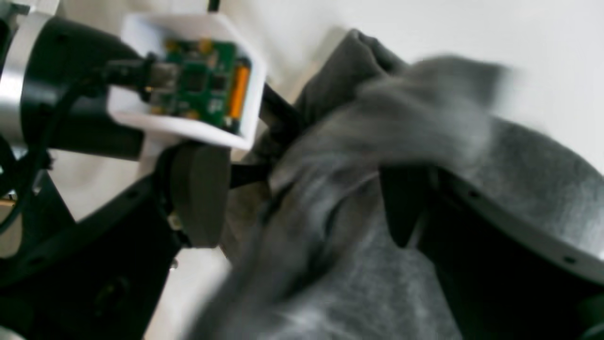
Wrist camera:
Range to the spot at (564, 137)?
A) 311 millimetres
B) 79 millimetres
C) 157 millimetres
C
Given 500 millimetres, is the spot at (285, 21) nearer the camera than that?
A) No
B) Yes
B
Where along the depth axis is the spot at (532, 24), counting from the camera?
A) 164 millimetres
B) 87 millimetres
A
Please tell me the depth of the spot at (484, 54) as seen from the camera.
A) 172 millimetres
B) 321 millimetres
A
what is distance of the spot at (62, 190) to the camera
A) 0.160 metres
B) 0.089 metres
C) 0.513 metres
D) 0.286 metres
D
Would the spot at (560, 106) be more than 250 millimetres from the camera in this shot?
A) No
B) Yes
A
